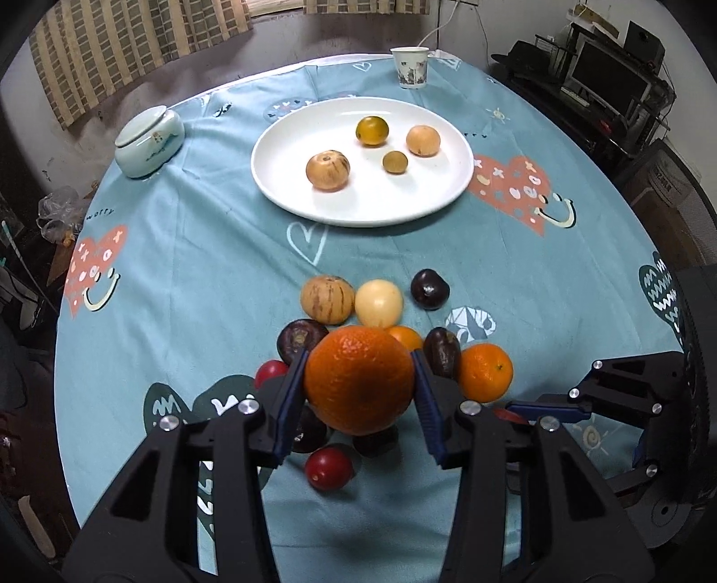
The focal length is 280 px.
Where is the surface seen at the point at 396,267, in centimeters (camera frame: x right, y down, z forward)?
(3.4, -1.5, 23.9)

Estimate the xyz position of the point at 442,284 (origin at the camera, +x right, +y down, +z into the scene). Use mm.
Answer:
(66, 1, 212)

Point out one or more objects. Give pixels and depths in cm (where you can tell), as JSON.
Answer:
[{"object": "orange", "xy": [358, 379], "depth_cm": 9.2}, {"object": "plate", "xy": [286, 197]}]

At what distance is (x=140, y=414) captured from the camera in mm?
173

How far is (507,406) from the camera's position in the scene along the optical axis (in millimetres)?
148

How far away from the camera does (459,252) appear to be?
9.71 inches

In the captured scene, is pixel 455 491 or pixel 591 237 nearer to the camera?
pixel 455 491

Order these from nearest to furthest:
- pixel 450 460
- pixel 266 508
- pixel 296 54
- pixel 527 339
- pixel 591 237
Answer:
pixel 450 460 → pixel 266 508 → pixel 527 339 → pixel 591 237 → pixel 296 54

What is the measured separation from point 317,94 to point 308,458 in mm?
522

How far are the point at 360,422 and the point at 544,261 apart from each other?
25.8cm

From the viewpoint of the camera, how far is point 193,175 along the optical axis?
1.019 ft

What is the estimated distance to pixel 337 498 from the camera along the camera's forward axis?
152 millimetres

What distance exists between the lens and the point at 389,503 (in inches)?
5.92

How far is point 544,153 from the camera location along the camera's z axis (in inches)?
12.76

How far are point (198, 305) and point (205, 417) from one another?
105 millimetres

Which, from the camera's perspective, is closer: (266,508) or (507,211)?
(266,508)

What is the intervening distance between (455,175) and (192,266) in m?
0.30

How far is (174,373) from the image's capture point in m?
0.19
